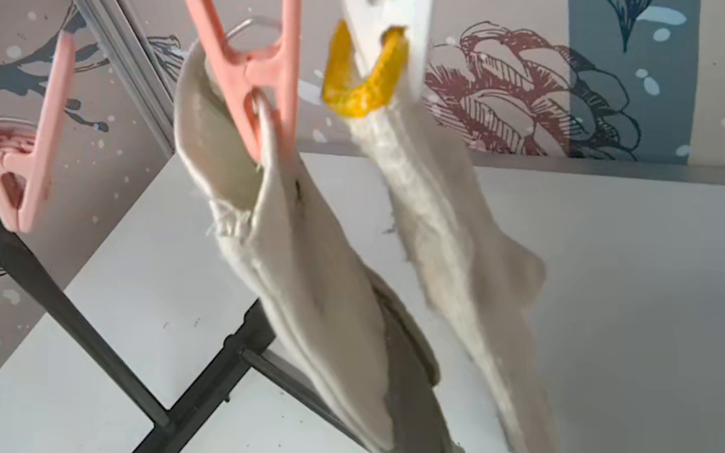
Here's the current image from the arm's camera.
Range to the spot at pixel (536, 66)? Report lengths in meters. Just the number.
0.599

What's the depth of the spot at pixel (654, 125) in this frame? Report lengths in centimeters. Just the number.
58.8

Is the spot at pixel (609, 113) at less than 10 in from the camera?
No

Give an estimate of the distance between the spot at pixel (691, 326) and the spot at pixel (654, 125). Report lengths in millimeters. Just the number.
189

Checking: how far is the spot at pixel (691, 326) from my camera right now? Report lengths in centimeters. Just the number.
46.6

